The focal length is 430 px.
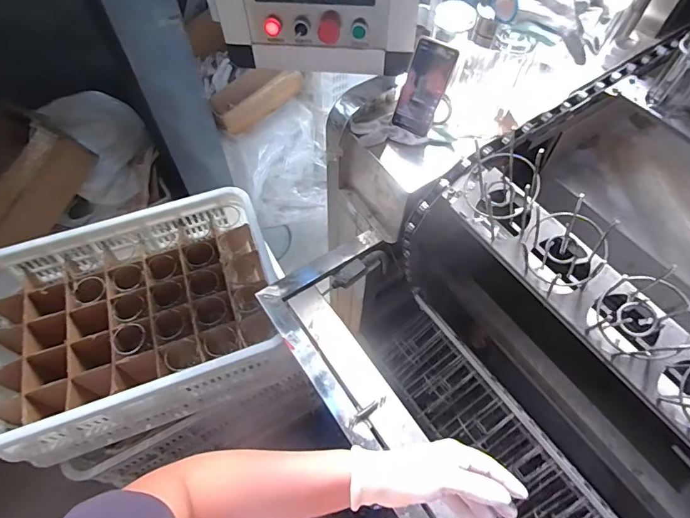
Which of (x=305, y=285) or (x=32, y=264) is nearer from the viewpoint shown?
(x=305, y=285)

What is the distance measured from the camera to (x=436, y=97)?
0.773 m

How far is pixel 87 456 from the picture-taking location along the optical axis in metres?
0.937

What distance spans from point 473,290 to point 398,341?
1.127ft

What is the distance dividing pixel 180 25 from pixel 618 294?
1211mm

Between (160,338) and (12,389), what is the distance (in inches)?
12.75

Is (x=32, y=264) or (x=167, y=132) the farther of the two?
(x=167, y=132)

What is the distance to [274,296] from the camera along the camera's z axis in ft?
2.719

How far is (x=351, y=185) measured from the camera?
94.8 centimetres

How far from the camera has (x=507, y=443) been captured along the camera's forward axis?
92.3 cm

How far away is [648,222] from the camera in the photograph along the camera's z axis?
35.09 inches

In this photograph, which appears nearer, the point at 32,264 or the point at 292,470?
the point at 292,470

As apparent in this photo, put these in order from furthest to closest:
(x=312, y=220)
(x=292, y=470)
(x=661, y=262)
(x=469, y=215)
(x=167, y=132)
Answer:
(x=312, y=220) > (x=167, y=132) > (x=661, y=262) > (x=469, y=215) > (x=292, y=470)

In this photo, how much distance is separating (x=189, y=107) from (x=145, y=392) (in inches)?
36.85

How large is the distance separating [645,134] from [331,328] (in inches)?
34.75

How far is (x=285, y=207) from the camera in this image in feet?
7.061

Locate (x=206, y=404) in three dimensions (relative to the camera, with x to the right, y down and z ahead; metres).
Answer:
(-0.327, 0.342, 0.994)

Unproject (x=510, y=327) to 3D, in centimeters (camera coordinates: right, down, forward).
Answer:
(45.8, 19.1, 119.3)

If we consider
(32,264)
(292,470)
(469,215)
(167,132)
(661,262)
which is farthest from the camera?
(167,132)

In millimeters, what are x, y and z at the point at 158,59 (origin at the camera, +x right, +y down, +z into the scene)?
(-524, -558, 1182)

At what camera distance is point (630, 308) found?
0.599 meters

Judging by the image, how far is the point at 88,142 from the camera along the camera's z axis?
165.5cm

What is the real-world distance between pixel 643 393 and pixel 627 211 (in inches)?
18.32
